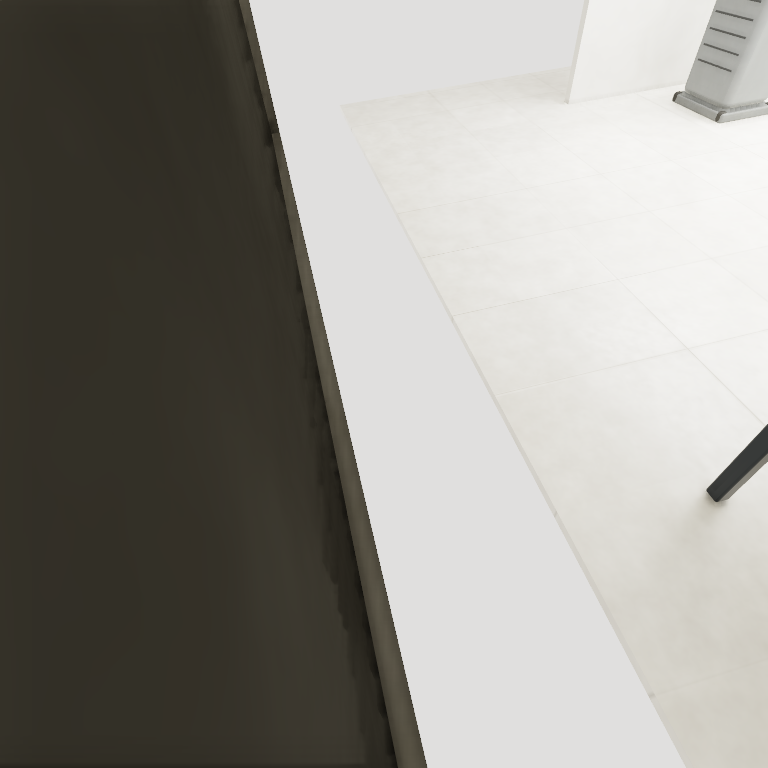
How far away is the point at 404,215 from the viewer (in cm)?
328.2

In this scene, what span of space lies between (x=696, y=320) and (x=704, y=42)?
3.191 meters

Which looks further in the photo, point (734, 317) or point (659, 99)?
point (659, 99)

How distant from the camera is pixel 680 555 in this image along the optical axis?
159.3 cm

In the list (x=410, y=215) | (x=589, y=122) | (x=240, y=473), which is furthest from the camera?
(x=589, y=122)

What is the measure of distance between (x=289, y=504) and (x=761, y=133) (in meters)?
5.021

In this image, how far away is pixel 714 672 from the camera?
136.4 centimetres

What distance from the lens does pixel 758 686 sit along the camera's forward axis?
1.334 metres

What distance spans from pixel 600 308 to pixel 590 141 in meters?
2.232

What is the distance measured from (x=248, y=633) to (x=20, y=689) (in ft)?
0.571

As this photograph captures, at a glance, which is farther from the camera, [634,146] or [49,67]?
[634,146]

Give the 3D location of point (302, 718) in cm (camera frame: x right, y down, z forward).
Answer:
(-5.9, 24.3, 33.0)

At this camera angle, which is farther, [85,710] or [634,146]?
[634,146]

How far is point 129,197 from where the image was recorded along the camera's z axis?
8.93 inches

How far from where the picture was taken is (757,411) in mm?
1958

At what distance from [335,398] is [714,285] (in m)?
2.183

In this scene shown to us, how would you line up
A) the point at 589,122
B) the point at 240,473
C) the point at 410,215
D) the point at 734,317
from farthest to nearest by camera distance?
the point at 589,122, the point at 410,215, the point at 734,317, the point at 240,473

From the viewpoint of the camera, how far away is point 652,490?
1759 millimetres

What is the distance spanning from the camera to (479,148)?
393.4 cm

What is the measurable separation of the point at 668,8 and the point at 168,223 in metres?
5.628

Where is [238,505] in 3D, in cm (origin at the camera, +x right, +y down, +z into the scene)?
(-9.4, 7.8, 29.3)

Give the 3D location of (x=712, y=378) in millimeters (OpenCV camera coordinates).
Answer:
(1515, -25, 2094)

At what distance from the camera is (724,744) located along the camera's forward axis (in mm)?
1256
